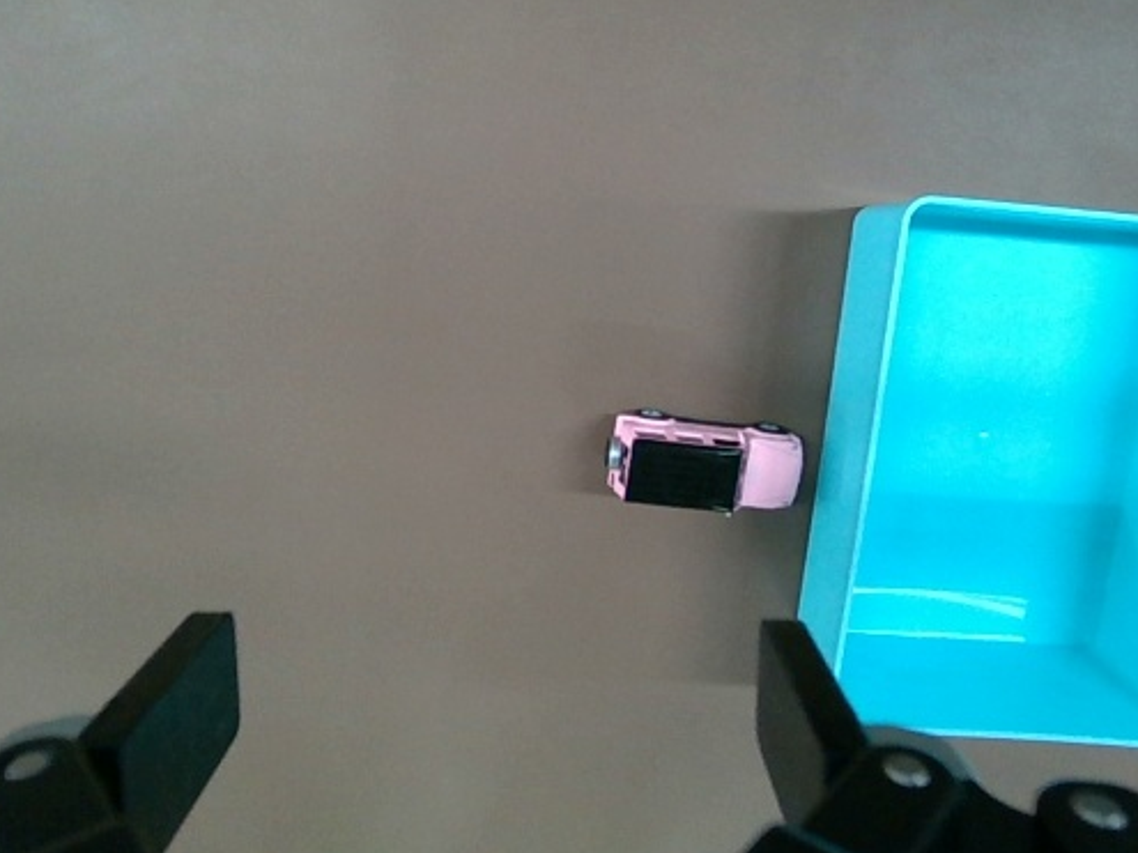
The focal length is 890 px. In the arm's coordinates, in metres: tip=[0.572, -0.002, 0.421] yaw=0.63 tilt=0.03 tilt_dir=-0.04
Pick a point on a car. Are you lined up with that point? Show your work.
Car: pixel (663, 458)
Where the gripper would land: (524, 316)
Gap right in the picture ≈ 0.085 m
Gap up in the picture ≈ -0.084 m
Picture right, in the arm's axes = (cos(yaw), sin(yaw)) = (cos(0.63), sin(0.63)) = (0.808, 0.589)
Picture up, in the arm's axes = (-sin(yaw), cos(yaw)) = (-0.589, 0.808)
Move = gap right × picture right + gap up × picture up = 0.085 × (0.808, 0.589) + (-0.084) × (-0.589, 0.808) = (0.118, -0.018) m
Target = tip + move = (0.572, -0.002) + (0.118, -0.018) = (0.690, -0.020) m
Distance to move = √(0.118² + (-0.018)²) = 0.119 m
Lined up (within 0.02 m)? 0.119 ≥ 0.02, so no
